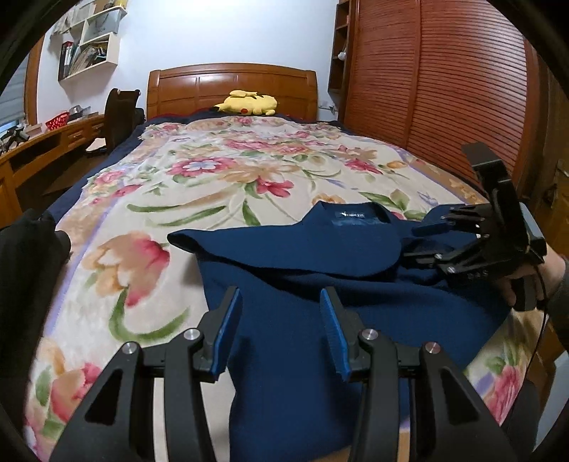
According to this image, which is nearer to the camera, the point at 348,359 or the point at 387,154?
the point at 348,359

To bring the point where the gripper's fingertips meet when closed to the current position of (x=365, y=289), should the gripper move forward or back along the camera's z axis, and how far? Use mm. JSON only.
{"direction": "forward", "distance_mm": 32}

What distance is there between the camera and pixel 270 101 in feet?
4.642

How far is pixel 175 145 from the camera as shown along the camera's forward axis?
31.99 inches

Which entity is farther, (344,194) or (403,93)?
(403,93)

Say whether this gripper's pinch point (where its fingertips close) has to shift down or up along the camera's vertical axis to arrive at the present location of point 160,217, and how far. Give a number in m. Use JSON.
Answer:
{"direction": "up", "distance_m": 0.068}

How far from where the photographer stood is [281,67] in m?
1.475

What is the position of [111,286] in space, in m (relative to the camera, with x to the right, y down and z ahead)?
(-0.217, 0.064, 0.210)

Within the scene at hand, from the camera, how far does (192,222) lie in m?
0.340

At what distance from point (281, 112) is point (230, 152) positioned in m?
1.177

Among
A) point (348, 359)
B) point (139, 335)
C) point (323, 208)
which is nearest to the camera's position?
point (348, 359)

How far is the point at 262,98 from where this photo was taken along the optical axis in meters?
1.407

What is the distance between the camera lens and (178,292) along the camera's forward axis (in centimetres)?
22.4

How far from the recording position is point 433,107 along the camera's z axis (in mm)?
761

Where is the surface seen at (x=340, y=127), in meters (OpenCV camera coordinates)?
(0.446, -0.845, 1.502)

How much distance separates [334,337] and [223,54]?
80.21 inches

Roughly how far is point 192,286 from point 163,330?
6.6 centimetres

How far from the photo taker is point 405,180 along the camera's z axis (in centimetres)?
64.4

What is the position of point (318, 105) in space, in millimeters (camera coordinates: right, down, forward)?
(342, -1255, 1818)

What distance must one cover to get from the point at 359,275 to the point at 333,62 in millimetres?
2198

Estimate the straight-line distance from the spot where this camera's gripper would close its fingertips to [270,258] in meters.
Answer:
0.065

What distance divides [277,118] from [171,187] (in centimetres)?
123.9

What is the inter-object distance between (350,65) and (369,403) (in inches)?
74.91

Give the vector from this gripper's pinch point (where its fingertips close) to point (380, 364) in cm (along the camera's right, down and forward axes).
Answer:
(3.2, 0.8, -7.2)

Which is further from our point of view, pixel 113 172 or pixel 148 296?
pixel 113 172

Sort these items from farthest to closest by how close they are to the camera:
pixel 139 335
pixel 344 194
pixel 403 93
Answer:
pixel 403 93 > pixel 344 194 > pixel 139 335

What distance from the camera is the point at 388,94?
3.418 feet
